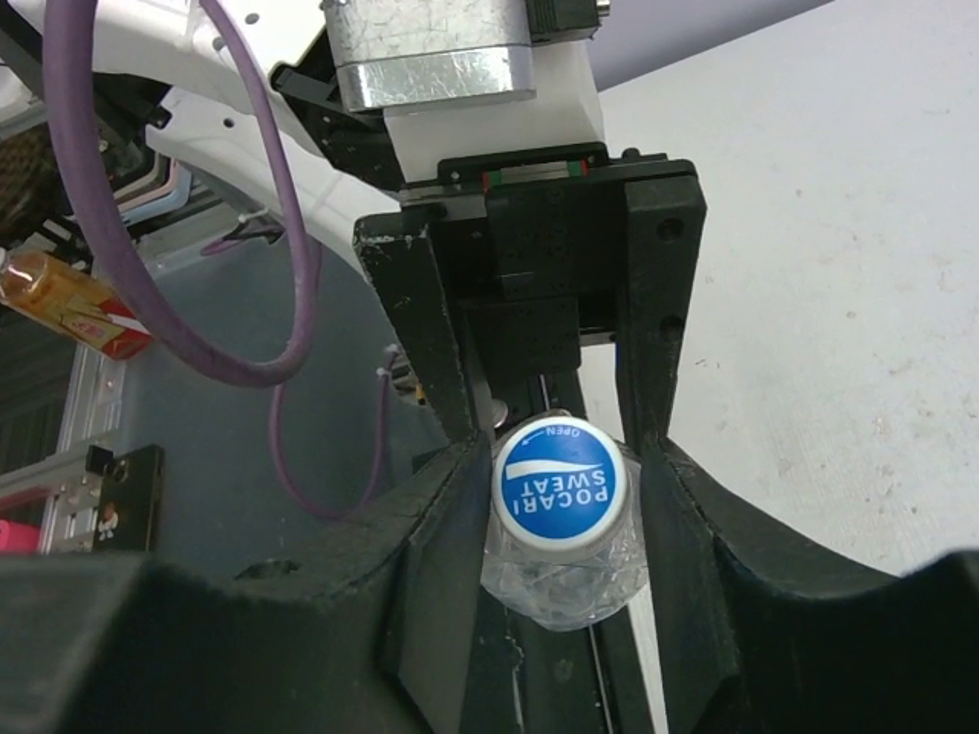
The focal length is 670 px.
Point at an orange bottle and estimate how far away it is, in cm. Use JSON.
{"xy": [45, 289], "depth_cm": 68.7}
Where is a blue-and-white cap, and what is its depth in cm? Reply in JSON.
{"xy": [557, 467], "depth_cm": 13.8}
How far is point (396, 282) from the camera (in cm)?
18.7
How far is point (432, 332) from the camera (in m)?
0.197
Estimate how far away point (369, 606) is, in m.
0.064
